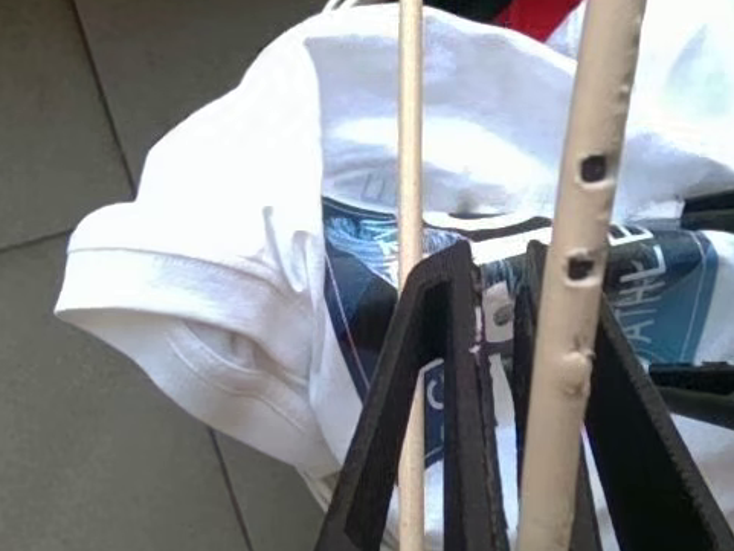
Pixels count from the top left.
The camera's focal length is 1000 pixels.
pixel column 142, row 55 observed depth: 71.3 cm.
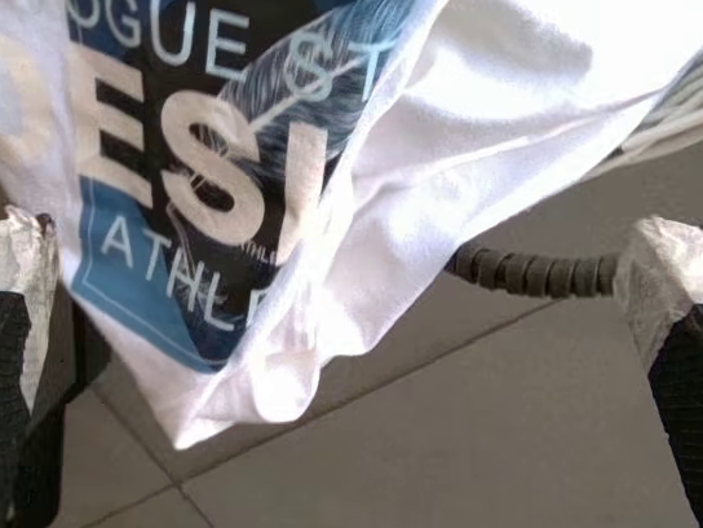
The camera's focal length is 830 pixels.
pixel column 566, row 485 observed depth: 74.5 cm.
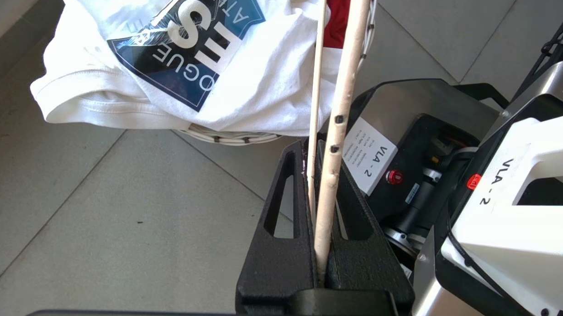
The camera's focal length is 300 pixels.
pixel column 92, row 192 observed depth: 62.6 cm.
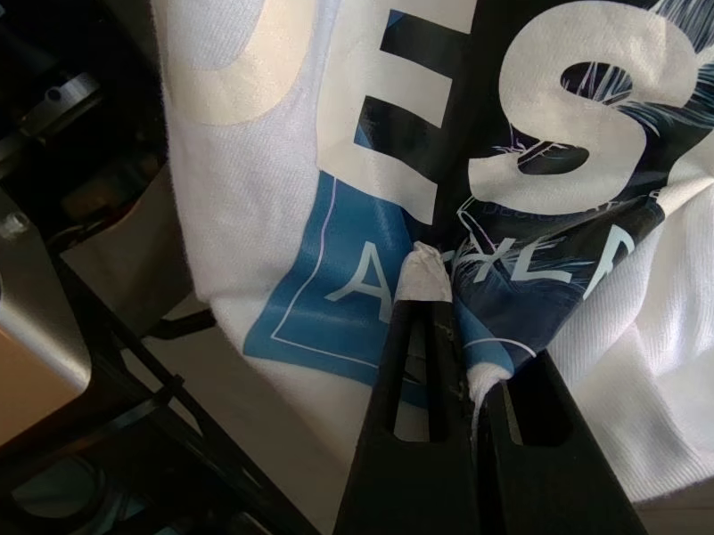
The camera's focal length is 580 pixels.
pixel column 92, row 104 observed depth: 42.4 cm.
